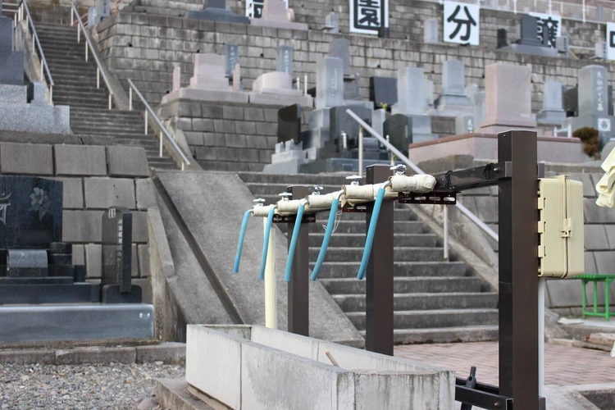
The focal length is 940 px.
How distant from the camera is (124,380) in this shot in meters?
6.54

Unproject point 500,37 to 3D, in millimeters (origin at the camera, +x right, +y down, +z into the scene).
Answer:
(6459, -5609, 31422)

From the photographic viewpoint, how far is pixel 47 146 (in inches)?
361

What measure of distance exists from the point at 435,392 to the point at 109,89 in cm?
1662

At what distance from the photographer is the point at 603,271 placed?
10156 mm

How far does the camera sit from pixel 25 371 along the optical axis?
6.66 m

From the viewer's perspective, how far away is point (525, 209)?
12.1ft

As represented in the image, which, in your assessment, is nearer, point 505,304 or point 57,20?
point 505,304

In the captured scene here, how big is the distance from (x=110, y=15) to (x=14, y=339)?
17475 mm

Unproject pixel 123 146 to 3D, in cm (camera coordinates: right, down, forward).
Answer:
(-189, -60, 966)

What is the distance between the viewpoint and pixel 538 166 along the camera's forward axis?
3.82m

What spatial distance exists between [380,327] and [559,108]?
2018 centimetres

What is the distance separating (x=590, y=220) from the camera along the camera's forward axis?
1056cm

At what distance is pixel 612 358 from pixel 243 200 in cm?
421

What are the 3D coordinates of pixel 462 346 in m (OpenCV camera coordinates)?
(1.29, 1.18, 7.86)

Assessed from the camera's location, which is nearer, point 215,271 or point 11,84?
point 215,271

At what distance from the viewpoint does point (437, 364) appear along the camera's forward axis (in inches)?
263

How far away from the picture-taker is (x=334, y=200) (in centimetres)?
452

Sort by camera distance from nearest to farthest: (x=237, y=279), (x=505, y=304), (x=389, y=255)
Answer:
(x=505, y=304) < (x=389, y=255) < (x=237, y=279)

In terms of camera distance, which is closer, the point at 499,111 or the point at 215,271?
the point at 215,271

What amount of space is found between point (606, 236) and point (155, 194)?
501cm

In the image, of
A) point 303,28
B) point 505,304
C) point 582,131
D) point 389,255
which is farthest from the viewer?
point 303,28

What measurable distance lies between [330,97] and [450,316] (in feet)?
36.4
